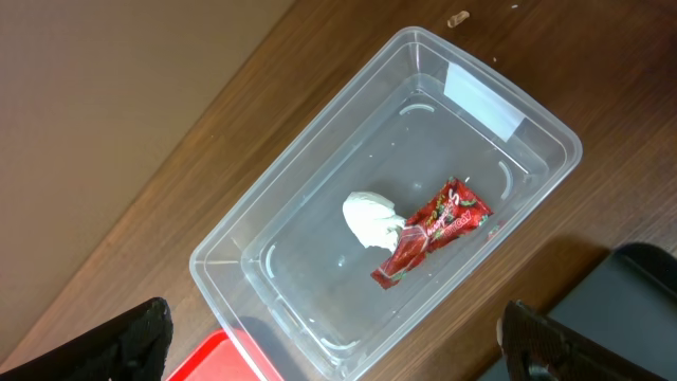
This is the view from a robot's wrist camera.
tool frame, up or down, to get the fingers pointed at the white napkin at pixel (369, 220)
down
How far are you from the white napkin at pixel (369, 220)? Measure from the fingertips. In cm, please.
25.8cm
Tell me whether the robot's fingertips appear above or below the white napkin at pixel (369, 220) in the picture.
below
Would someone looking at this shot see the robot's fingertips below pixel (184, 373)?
no
